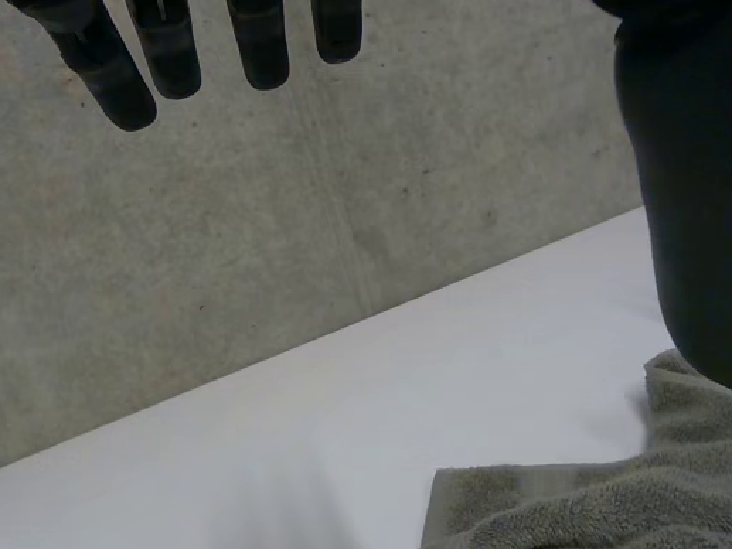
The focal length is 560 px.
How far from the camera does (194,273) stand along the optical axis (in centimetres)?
69.3

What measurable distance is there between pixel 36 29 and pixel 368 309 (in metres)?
0.51

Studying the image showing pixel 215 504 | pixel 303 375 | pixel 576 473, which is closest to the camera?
pixel 576 473

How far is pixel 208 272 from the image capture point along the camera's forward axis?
2.294ft

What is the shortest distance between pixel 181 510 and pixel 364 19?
0.59 meters

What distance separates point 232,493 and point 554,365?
0.32 metres

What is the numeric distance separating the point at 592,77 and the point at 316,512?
707 mm

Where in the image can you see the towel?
(608, 522)

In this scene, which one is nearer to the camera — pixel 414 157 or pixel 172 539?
pixel 172 539

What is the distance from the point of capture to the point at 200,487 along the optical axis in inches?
20.32

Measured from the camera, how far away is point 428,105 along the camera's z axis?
741 millimetres

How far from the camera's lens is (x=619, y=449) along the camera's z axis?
412 millimetres

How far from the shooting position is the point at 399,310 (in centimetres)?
77.0

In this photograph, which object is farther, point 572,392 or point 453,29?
point 453,29

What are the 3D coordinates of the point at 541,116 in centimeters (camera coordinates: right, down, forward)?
(25.1, -22.7, 79.9)

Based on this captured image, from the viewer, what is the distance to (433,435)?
494mm

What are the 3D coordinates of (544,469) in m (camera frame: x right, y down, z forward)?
(0.125, 0.137, 0.393)

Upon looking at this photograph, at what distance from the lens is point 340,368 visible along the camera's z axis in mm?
662
